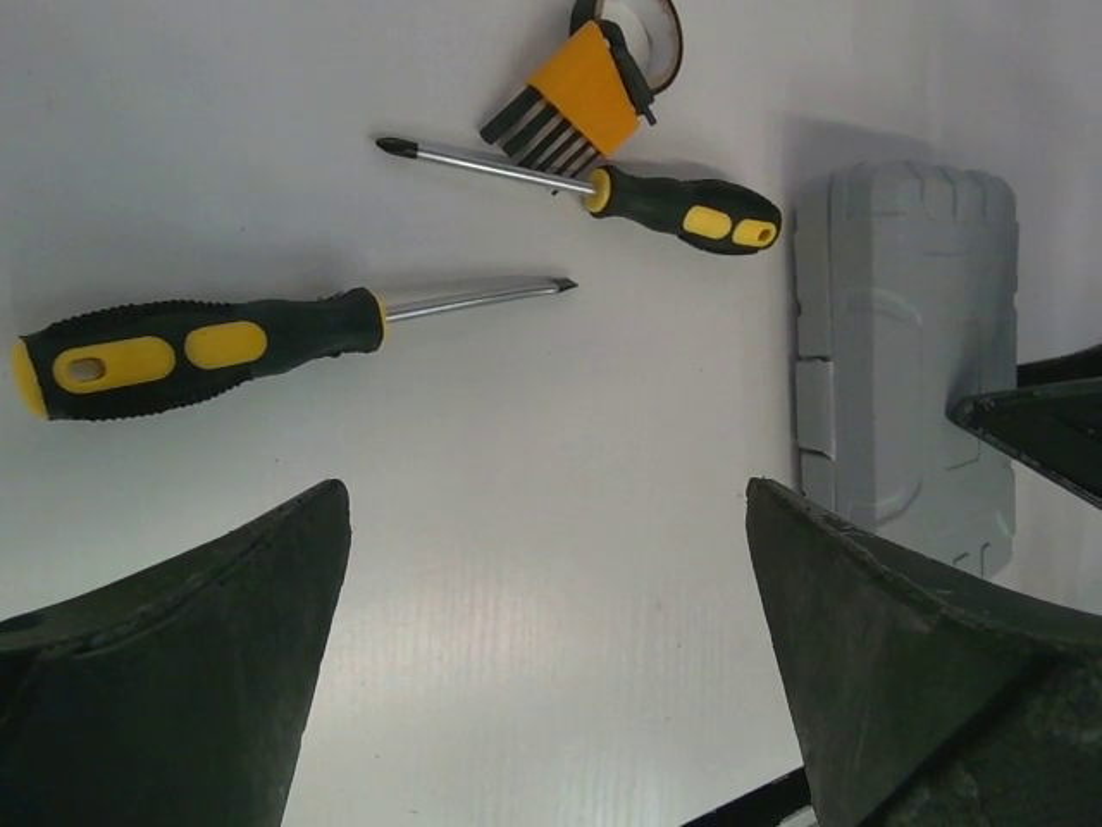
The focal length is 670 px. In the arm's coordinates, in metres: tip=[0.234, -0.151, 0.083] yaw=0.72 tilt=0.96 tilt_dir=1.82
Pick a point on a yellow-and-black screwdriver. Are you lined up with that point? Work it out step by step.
Yellow-and-black screwdriver: at (135, 360)
Going straight down, the gripper lands at: (422, 465)
Gap right in the image ≈ -0.076 m
Gap up in the image ≈ 0.031 m
Image right, in the arm's axes = (cos(yaw), sin(yaw)) = (cos(0.72), sin(0.72)) = (0.752, 0.659)
Image up, in the arm's axes = (-sin(yaw), cos(yaw)) = (-0.659, 0.752)
Move = gap right · image right + gap up · image up = -0.076 · (0.752, 0.659) + 0.031 · (-0.659, 0.752) = (-0.078, -0.027) m
Goal = tip + move = (0.234, -0.151) + (-0.078, -0.027) = (0.156, -0.178) m
Distance to move = √((-0.078)² + (-0.027)²) = 0.083 m
Lined up (within 0.02 m)? 0.083 ≥ 0.02, so no
